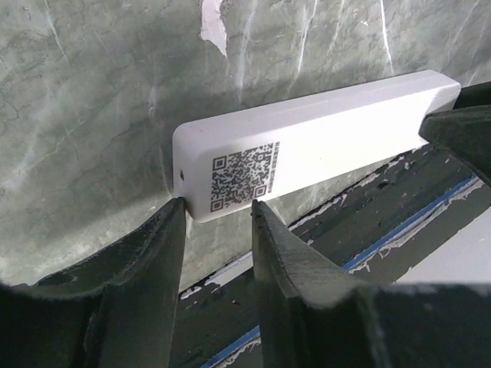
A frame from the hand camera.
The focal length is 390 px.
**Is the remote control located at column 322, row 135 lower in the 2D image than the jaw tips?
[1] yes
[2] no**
2

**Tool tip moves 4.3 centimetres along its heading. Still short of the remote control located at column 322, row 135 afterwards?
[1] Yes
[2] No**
2

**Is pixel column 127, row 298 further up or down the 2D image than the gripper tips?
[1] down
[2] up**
1

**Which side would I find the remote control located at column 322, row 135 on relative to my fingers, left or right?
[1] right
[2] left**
1

